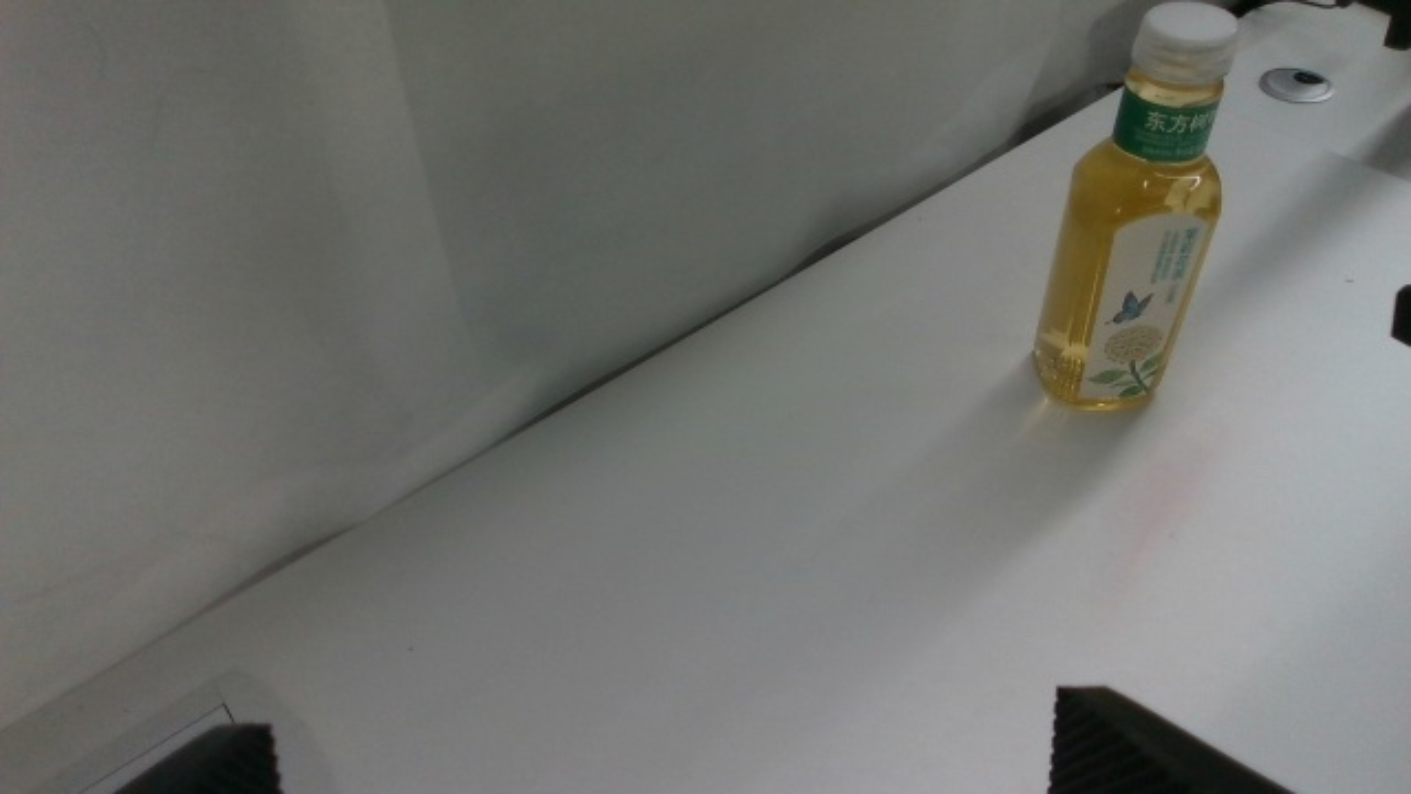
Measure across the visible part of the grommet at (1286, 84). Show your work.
True span: about 5.0 cm
Endpoints: (1259, 84), (1332, 84)
Apparent span = 1332 - 1259 = 73 px
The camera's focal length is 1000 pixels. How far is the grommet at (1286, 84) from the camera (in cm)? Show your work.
Distance = focal length * true span / apparent span = 1000 * 5.0 / 73 = 68.5 cm
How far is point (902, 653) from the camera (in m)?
0.42
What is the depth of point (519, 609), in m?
0.47
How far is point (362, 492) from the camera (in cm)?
48.9
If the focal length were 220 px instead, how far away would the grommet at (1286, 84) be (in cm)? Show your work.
Distance = focal length * true span / apparent span = 220 * 5.0 / 73 = 15.1 cm
